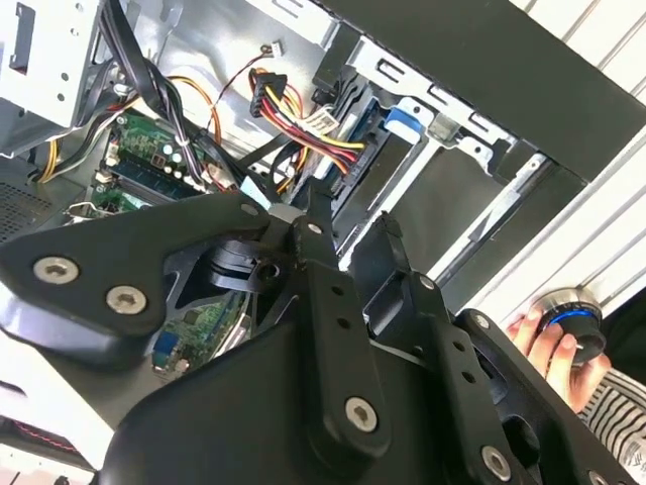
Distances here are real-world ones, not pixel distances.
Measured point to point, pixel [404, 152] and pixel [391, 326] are 10.7 centimetres apart.
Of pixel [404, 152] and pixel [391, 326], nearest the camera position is pixel [391, 326].
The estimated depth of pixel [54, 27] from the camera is 16.4 centimetres.
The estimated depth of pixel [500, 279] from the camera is 42.6 centimetres.
